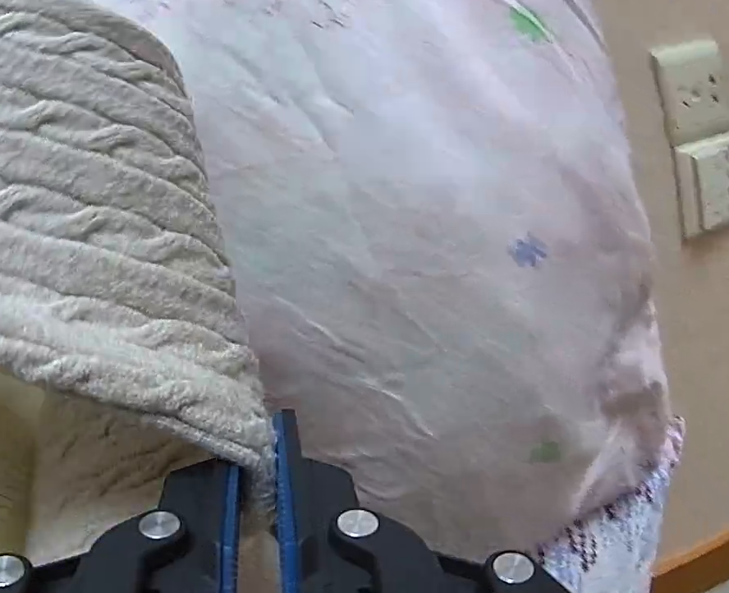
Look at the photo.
Figure out whether the pink pillow located at (427, 179) or the surface at (370, 475) is nearer the camera.
=> pink pillow located at (427, 179)
How far is the surface at (360, 416) from me, looking through this camera? Give it in centimetres. Leave out the unit.
=> 23.8
What distance is there between the pink pillow located at (427, 179) and the surface at (477, 174)? Give it in centimetres. Leave out the unit.
=> 2.4
Depth reading at the surface at (477, 174)? Give it in centimetres. Leave out the unit.
=> 21.2
